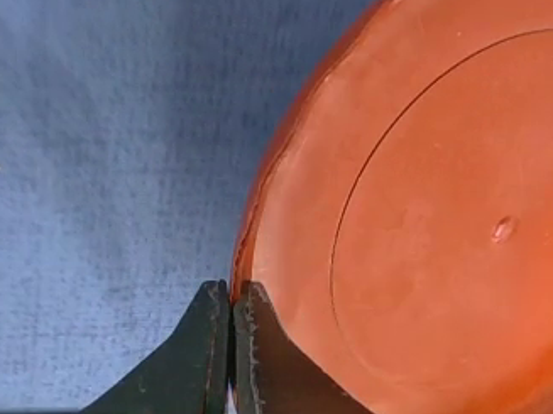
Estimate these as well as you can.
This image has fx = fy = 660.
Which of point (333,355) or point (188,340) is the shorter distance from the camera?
point (188,340)
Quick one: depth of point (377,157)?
about 0.15 meters
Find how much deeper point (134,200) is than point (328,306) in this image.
about 0.03 meters
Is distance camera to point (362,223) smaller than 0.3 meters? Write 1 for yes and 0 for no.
1
